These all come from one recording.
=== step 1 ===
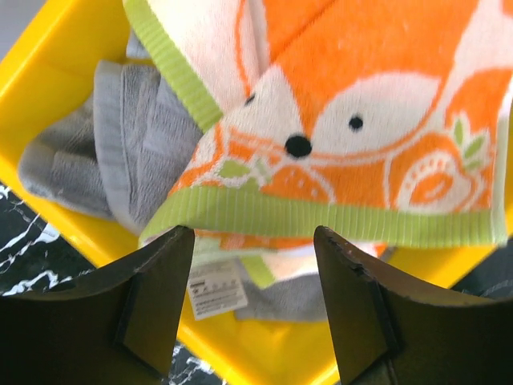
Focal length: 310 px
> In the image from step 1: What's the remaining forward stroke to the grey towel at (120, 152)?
4.9 cm
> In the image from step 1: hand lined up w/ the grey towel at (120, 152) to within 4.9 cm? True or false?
False
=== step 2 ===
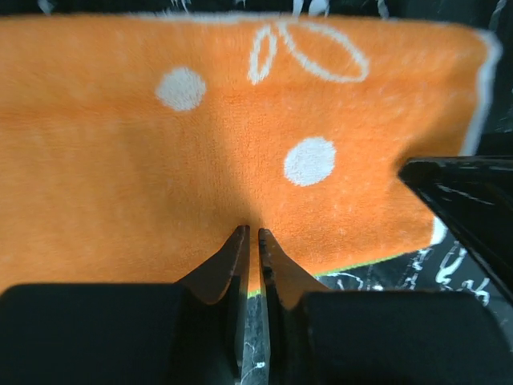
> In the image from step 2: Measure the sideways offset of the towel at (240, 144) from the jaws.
Left 0.5 cm
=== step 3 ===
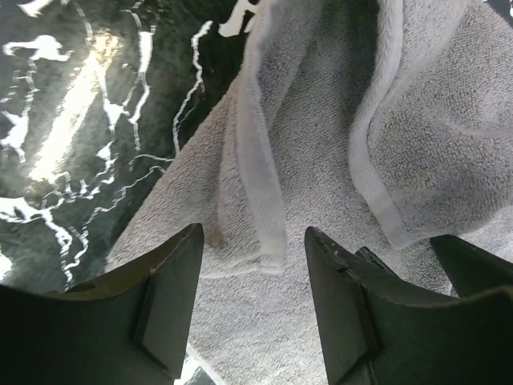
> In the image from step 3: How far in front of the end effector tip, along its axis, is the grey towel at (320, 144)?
5.0 cm
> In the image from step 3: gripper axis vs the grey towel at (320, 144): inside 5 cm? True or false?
True
